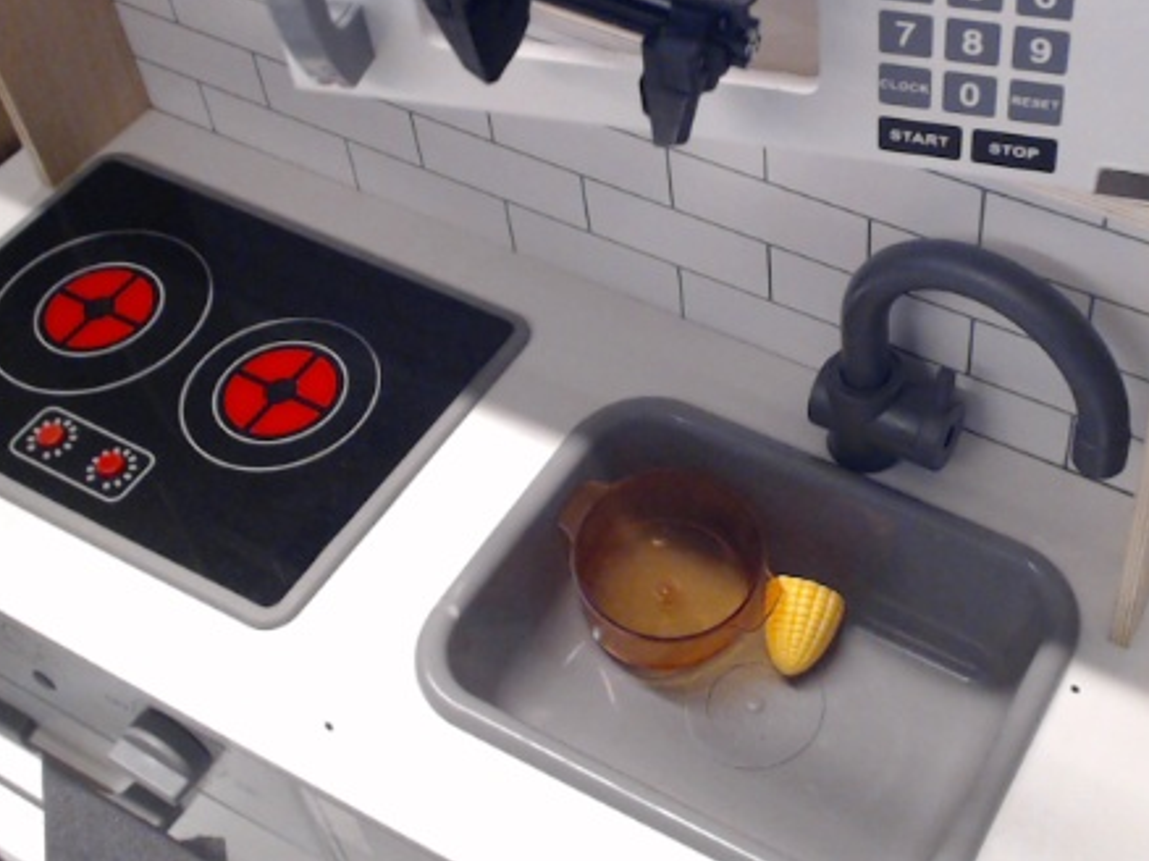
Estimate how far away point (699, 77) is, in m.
0.411
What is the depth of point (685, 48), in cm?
40.2
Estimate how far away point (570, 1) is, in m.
0.417
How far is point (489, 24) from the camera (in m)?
0.441
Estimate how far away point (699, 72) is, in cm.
40.9
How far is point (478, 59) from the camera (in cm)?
44.5
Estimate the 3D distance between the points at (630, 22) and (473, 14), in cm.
4.6
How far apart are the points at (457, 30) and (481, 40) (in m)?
0.008
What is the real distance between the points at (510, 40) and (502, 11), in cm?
1.4
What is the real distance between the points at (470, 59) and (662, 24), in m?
0.069
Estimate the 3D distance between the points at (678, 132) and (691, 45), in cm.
4.0
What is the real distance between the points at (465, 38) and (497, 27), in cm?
1.3
